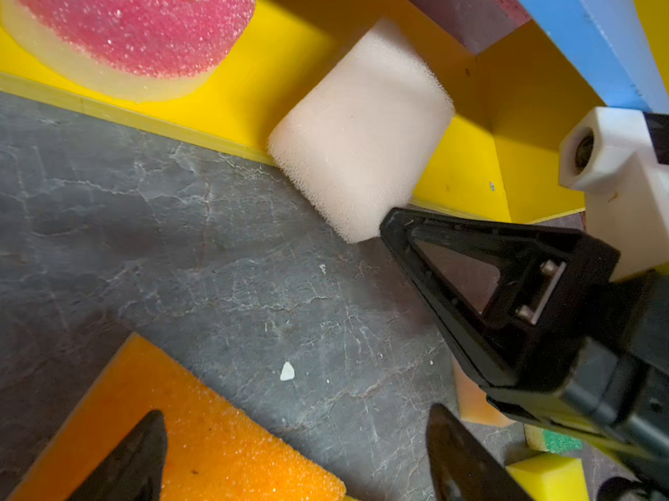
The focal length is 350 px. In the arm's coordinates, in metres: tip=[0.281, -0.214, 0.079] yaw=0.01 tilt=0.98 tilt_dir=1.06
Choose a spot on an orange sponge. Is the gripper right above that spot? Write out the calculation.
Orange sponge: pixel (223, 455)
Spot straight below the gripper: (214, 409)
Error right in the picture ≈ 0.005 m
Error up in the picture ≈ -0.015 m
Picture right, in the arm's axes = (cos(yaw), sin(yaw)) = (cos(0.01), sin(0.01)) = (1.000, 0.010)
Picture up, in the arm's axes = (-sin(yaw), cos(yaw)) = (-0.010, 1.000)
Move = error right × picture right + error up × picture up = 0.005 × (1.000, 0.010) + (-0.015) × (-0.010, 1.000) = (0.005, -0.015) m
New position = tip + move = (0.281, -0.214) + (0.005, -0.015) = (0.286, -0.229) m
Distance to move = √(0.005² + (-0.015)²) = 0.016 m
Lined up (within 0.02 m)? 0.016 < 0.02, so yes
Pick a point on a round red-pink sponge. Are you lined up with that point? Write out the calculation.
Round red-pink sponge: pixel (121, 0)
Spot straight below the gripper: (214, 409)
Error right in the picture ≈ -0.057 m
Error up in the picture ≈ 0.125 m
Picture right, in the arm's axes = (cos(yaw), sin(yaw)) = (cos(0.01), sin(0.01)) = (1.000, 0.010)
Picture up, in the arm's axes = (-sin(yaw), cos(yaw)) = (-0.010, 1.000)
Move = error right × picture right + error up × picture up = -0.057 × (1.000, 0.010) + 0.125 × (-0.010, 1.000) = (-0.058, 0.124) m
New position = tip + move = (0.281, -0.214) + (-0.058, 0.124) = (0.223, -0.090) m
Distance to move = √((-0.058)² + 0.124²) = 0.137 m
Lined up (within 0.02 m)? 0.137 ≥ 0.02, so no
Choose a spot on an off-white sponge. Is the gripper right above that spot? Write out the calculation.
Off-white sponge: pixel (363, 129)
Spot straight below the gripper: (214, 409)
Error right in the picture ≈ 0.062 m
Error up in the picture ≈ 0.124 m
Picture right, in the arm's axes = (cos(yaw), sin(yaw)) = (cos(0.01), sin(0.01)) = (1.000, 0.010)
Picture up, in the arm's axes = (-sin(yaw), cos(yaw)) = (-0.010, 1.000)
Move = error right × picture right + error up × picture up = 0.062 × (1.000, 0.010) + 0.124 × (-0.010, 1.000) = (0.061, 0.125) m
New position = tip + move = (0.281, -0.214) + (0.061, 0.125) = (0.342, -0.089) m
Distance to move = √(0.061² + 0.125²) = 0.139 m
Lined up (within 0.02 m)? 0.139 ≥ 0.02, so no
